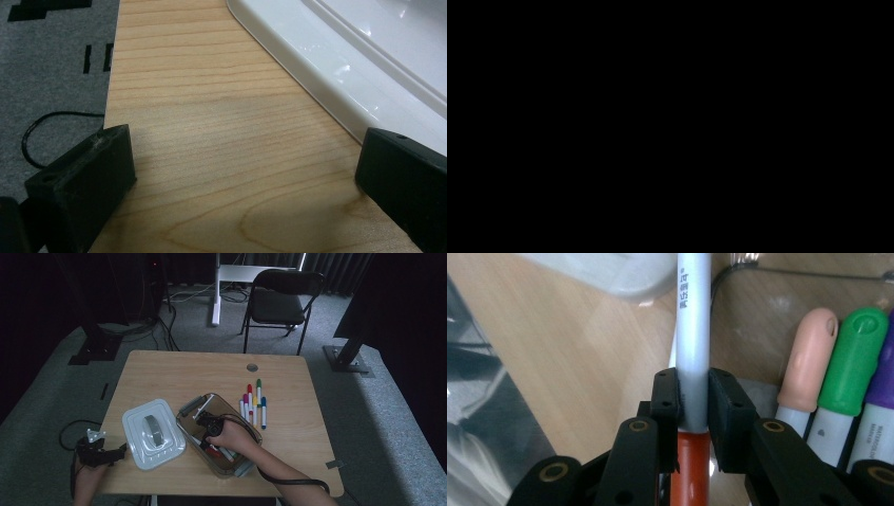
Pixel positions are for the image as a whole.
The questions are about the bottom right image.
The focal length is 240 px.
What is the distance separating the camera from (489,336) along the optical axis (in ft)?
0.65

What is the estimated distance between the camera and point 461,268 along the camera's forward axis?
0.20 metres

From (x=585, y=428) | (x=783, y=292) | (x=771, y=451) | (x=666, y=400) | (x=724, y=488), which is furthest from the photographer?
(x=585, y=428)

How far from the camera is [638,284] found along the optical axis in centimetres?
14.4

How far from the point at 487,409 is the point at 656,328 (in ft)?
0.56

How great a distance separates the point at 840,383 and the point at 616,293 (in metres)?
0.13

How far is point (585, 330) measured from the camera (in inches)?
6.66

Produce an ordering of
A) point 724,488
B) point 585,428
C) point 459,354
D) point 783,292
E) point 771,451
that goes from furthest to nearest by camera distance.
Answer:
1. point 459,354
2. point 585,428
3. point 724,488
4. point 783,292
5. point 771,451

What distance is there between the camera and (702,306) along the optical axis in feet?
0.32

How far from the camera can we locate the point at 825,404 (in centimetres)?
11.1

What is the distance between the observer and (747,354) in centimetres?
13.7

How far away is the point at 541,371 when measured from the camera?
185 mm

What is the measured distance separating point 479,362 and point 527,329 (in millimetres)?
63

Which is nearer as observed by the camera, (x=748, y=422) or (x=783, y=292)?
(x=748, y=422)

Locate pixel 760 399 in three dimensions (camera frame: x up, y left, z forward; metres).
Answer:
(-0.011, -0.052, 0.137)

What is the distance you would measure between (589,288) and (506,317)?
0.267 ft

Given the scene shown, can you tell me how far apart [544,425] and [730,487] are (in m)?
0.15

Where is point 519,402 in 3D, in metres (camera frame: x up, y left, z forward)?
(-0.019, 0.125, 0.195)

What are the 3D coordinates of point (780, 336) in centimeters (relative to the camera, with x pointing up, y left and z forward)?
(2.4, -6.0, 13.1)

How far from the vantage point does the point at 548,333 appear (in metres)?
0.18

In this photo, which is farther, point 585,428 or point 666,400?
point 585,428

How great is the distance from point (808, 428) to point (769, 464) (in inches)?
3.03

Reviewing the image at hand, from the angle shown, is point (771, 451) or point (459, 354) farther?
point (459, 354)
